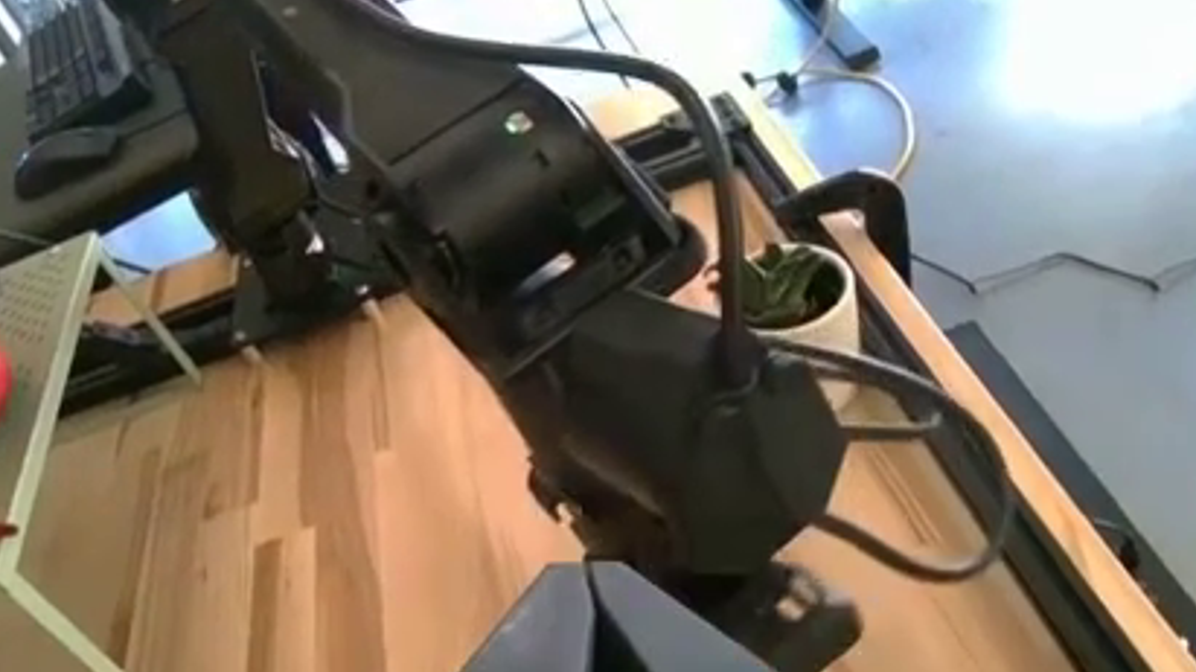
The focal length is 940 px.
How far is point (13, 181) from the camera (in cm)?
102.8
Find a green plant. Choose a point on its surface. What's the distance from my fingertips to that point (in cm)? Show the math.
Where the fingertips would meet: pixel (597, 596), depth ~ 10.9 cm
Green plant: pixel (790, 286), depth ~ 51.6 cm
Forward = object depth - fingertip depth = 51.6 - 10.9 = 40.7 cm
Right of the fingertips ~ 14.5 cm
Down from the fingertips ~ -10.1 cm
Straight-line distance = sqrt(forward**2 + right**2 + down**2) = sqrt(40.7**2 + 14.5**2 + (-10.1)**2) = 44.4 cm
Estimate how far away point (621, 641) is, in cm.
8.4
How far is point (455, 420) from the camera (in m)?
0.647
